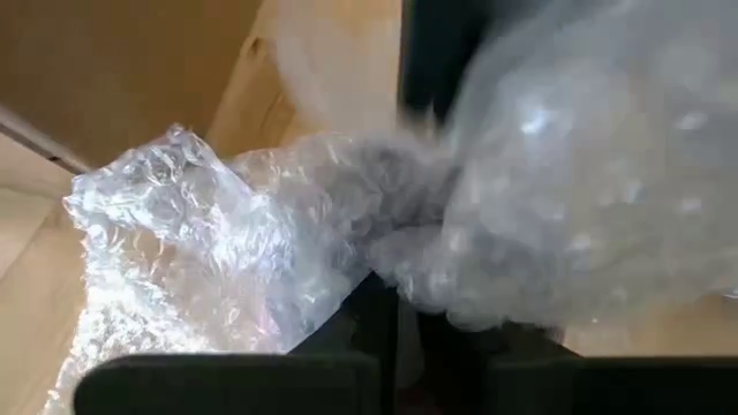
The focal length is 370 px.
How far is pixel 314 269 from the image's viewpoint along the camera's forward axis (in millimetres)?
104

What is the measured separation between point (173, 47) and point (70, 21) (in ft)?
0.156

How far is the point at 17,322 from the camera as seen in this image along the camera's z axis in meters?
0.164

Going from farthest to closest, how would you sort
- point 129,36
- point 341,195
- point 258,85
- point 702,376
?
1. point 258,85
2. point 129,36
3. point 341,195
4. point 702,376

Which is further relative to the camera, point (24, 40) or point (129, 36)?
point (129, 36)

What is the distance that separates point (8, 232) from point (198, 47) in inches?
4.96

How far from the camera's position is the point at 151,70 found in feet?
0.539

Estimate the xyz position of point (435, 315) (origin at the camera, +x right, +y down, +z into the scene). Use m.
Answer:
(0.014, 0.023, 0.080)

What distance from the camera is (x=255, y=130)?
20.0cm

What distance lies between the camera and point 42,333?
0.163 meters

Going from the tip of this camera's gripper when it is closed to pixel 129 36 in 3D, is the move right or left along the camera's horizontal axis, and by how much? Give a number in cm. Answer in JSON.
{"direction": "left", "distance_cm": 11.0}

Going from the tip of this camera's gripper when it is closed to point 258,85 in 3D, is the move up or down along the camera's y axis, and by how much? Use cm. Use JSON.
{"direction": "up", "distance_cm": 8.9}

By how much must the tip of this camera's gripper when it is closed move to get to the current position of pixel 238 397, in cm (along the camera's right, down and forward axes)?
(-2.3, -0.1, -7.4)

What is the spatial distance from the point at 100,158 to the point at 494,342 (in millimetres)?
160

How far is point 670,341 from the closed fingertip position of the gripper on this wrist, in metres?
0.169

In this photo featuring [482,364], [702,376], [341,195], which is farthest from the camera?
[341,195]

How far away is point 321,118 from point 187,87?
0.224 ft

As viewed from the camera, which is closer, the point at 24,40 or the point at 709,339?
the point at 24,40

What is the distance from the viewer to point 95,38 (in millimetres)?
138

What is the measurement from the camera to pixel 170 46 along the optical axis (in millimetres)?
171

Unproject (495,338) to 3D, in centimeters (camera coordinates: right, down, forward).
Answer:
(2.1, 2.1, 6.2)

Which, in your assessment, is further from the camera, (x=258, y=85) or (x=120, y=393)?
(x=258, y=85)

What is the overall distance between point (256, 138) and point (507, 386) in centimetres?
18.0

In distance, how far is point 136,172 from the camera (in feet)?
0.386

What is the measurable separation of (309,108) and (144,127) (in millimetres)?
82

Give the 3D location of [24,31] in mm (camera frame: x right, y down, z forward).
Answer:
(-110, -56, 117)

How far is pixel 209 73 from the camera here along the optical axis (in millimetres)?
197
